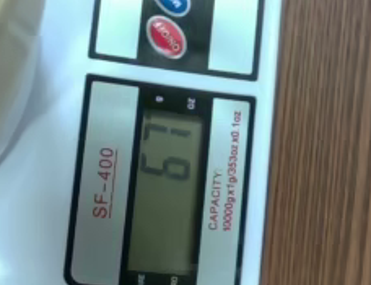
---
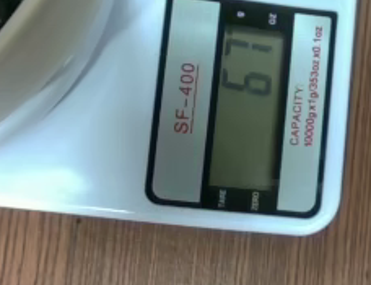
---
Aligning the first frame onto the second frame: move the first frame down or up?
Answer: up
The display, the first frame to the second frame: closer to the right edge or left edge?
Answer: right edge
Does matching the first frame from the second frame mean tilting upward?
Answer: yes
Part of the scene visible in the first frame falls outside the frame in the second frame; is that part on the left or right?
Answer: right
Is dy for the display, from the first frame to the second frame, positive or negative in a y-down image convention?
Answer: negative
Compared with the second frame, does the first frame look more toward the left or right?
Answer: right
